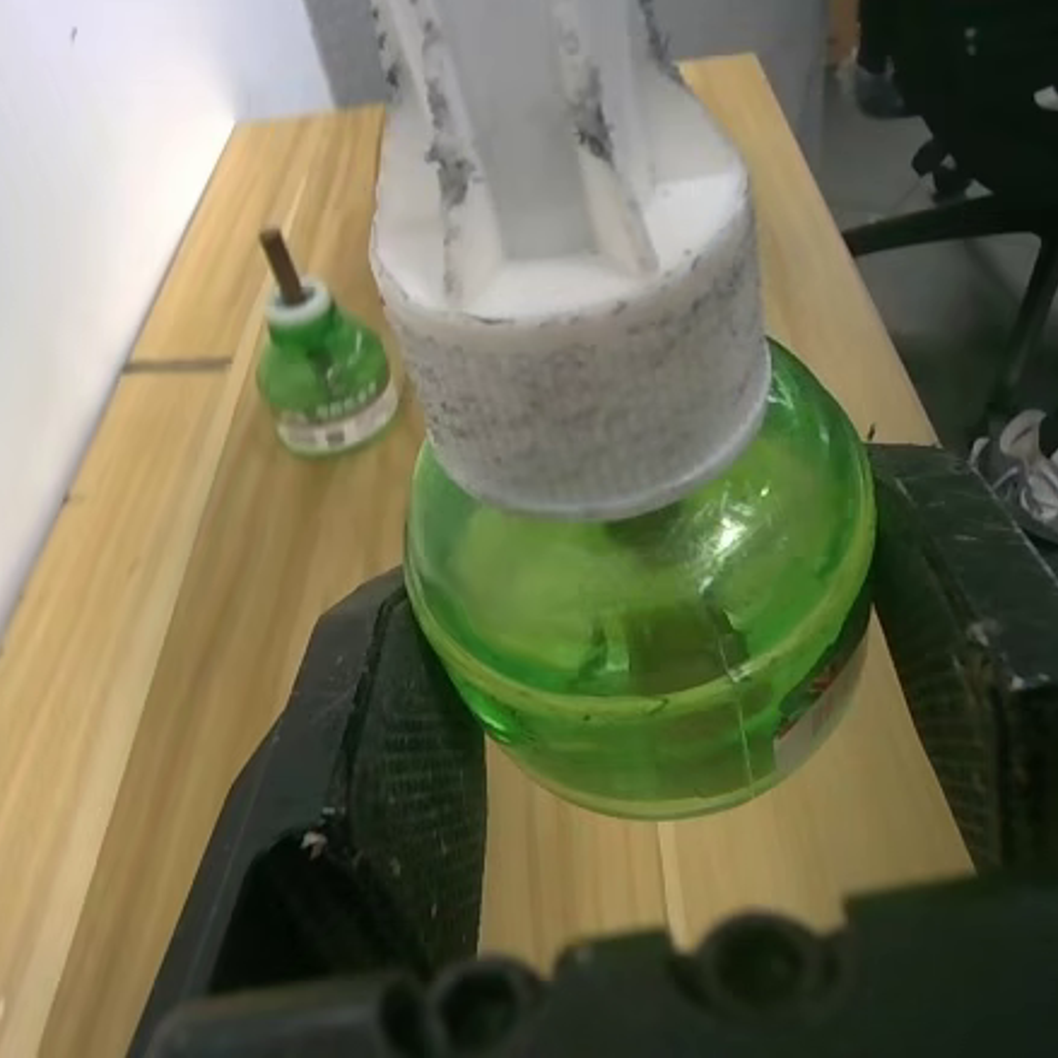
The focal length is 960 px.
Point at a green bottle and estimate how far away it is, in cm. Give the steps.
Location: (324, 372)
Edge pixels: (261, 359), (357, 321)
Span in pixels = √((357 - 261)² + (359 - 321)²) = 103 px
Real span ≈ 3.3 cm
Depth = focal length · real span / span in pixels = 960 · 3.3 / 103 = 30.8 cm
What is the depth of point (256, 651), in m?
0.279
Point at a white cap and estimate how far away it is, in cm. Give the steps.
Location: (569, 268)
Edge pixels: (377, 215), (747, 197)
Span in pixels = √((747 - 377)² + (215 - 197)²) = 370 px
Real span ≈ 2.4 cm
Depth = focal length · real span / span in pixels = 960 · 2.4 / 370 = 6.2 cm
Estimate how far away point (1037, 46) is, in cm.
86.8
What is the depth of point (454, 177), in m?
0.060
